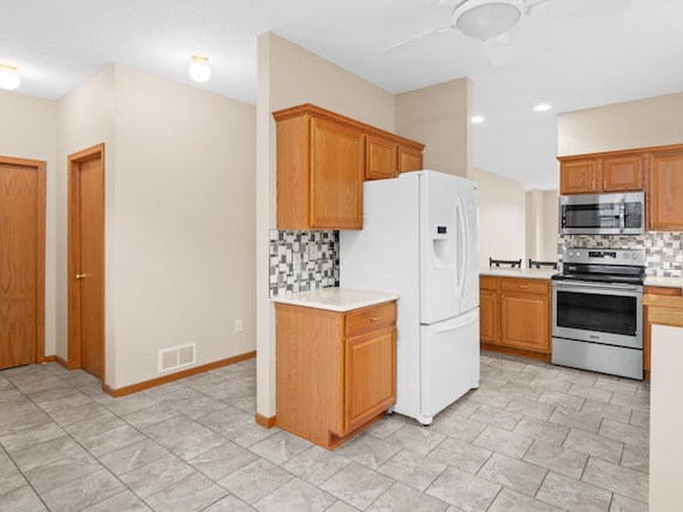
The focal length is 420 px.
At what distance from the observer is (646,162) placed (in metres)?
3.92

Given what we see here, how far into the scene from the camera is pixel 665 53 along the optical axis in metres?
3.14

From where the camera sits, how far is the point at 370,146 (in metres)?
3.24

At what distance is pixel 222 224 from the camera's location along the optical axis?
4.28 m

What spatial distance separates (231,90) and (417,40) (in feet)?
7.71

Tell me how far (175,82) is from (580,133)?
13.6 feet

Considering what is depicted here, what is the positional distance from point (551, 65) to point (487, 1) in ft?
6.04

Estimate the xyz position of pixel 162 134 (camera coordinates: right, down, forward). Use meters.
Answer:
(-1.56, -1.06, 3.75)

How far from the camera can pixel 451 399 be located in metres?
3.13

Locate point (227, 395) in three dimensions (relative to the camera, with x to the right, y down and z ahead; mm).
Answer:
(-932, 1141, 3499)

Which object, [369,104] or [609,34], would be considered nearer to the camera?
[609,34]

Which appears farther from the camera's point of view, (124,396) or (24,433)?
(124,396)

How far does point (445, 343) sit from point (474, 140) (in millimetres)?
3959

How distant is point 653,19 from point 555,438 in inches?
109

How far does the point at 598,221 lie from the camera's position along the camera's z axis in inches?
163

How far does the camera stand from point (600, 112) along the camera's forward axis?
173 inches

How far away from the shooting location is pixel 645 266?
13.6 ft

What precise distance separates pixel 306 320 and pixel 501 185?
332 inches

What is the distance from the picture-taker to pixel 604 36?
289 cm

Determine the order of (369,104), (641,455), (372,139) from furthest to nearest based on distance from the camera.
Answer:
(369,104)
(372,139)
(641,455)

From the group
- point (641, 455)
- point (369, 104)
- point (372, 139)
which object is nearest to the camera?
point (641, 455)

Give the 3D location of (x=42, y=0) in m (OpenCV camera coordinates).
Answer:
(-1.78, -1.52, 2.57)
